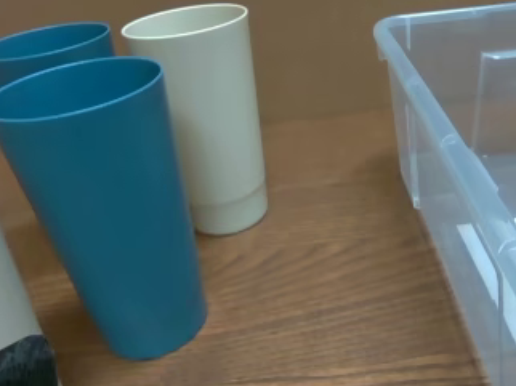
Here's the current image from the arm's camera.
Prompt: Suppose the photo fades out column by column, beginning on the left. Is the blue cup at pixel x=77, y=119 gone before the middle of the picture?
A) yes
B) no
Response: A)

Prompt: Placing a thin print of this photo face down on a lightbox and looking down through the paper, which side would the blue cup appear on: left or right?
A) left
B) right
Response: B)

